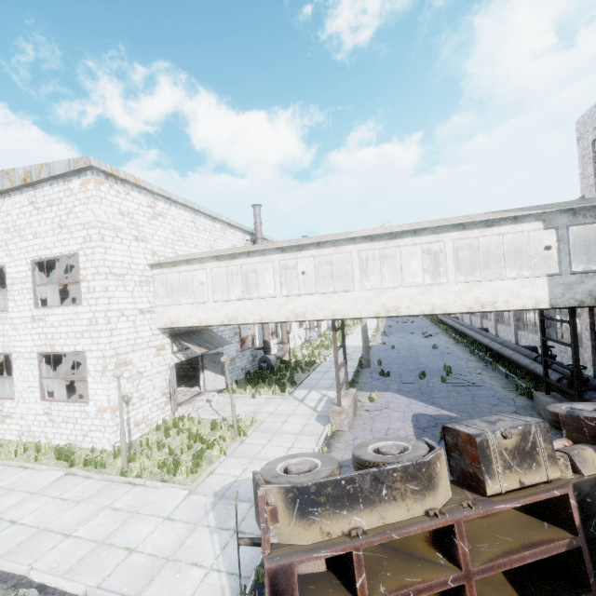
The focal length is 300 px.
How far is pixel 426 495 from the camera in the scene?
4.22 metres

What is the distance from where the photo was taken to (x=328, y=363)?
24016 millimetres

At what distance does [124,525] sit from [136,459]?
3.48 m

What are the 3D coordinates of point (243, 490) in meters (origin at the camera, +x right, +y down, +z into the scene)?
(-1.57, 5.53, 8.57)

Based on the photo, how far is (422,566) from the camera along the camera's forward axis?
13.3ft

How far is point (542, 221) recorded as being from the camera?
943 centimetres

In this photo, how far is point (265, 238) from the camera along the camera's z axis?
88.4 feet

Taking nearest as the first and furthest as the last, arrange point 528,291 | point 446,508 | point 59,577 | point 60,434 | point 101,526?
point 446,508 < point 59,577 < point 101,526 < point 528,291 < point 60,434

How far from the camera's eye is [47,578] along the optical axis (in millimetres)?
6023

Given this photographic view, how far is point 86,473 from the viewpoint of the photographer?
9.86 meters

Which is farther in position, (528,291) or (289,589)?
(528,291)

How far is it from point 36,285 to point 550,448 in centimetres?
1748

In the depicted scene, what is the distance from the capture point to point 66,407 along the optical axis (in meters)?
12.3

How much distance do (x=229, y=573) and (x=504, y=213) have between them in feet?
41.2

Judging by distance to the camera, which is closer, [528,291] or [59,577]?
[59,577]

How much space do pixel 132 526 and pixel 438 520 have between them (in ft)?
24.5

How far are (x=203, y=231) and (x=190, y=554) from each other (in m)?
15.6

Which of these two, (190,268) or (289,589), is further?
(190,268)

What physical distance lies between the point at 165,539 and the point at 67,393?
17022 millimetres

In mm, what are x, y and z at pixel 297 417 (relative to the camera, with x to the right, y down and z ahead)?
(-21, 5437, 13539)

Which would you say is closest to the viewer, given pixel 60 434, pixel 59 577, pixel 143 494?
pixel 59 577

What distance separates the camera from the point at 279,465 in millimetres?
4844

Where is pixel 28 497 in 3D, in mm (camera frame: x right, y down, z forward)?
(-8128, 6022, 8984)
